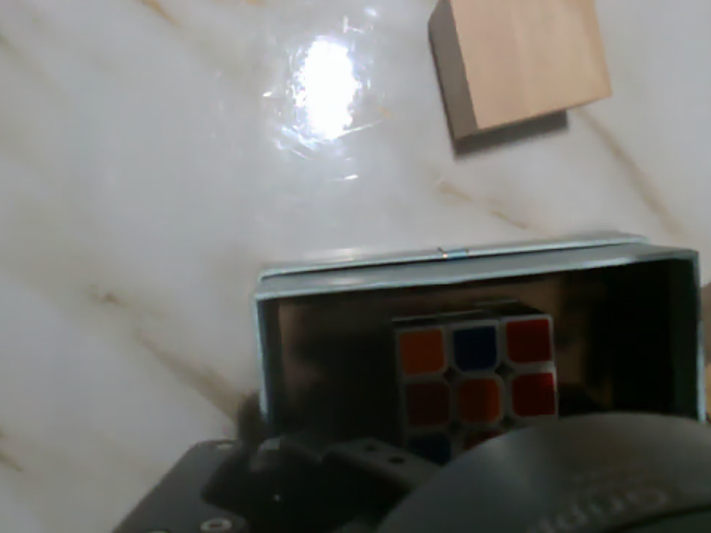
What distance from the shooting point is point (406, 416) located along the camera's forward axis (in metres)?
0.235

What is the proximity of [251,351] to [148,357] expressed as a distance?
4.4 cm

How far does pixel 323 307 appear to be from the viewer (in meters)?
0.289

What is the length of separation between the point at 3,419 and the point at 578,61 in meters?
0.274

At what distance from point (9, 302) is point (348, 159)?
157 mm

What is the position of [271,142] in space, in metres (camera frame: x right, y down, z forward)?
(-0.035, -0.052, 0.282)

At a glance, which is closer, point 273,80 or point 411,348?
point 411,348

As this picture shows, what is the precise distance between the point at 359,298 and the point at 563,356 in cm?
9.3

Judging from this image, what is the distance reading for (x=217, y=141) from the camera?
28.1 cm

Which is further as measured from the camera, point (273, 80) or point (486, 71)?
point (273, 80)

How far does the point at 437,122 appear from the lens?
284 mm

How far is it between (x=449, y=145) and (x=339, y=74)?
0.180ft

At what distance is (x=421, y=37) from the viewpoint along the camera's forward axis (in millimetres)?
280

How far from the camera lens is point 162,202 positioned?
0.927 feet

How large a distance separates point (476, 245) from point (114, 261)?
155 mm

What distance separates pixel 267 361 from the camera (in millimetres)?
218

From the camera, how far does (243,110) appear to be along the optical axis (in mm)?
280

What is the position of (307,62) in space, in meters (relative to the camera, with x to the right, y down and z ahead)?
(-0.020, -0.085, 0.279)

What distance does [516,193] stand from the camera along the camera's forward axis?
0.289m

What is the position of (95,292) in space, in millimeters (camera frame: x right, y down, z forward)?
(-112, 11, 285)
